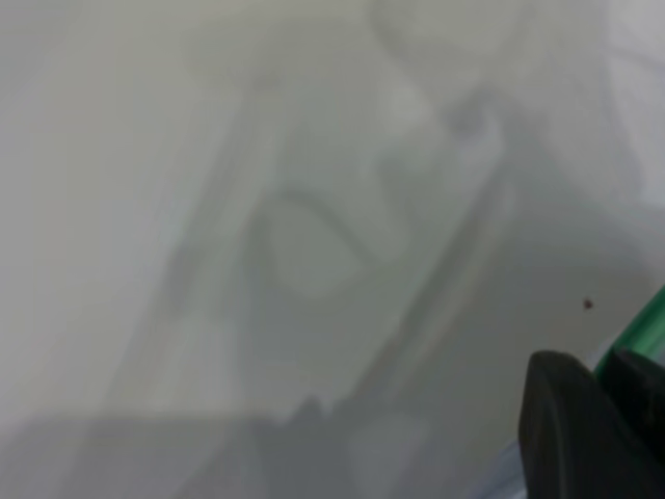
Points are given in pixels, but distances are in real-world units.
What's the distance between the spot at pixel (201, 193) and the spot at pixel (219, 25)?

Approx. 3in

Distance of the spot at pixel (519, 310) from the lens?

Approx. 10in

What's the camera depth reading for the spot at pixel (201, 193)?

Approx. 9in

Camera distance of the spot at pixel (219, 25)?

Approx. 10in

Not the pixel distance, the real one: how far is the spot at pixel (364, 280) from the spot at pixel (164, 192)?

Approx. 3in

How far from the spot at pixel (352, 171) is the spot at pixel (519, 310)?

Approx. 3in

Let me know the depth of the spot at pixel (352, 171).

Approx. 10in

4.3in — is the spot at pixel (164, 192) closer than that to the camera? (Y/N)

N

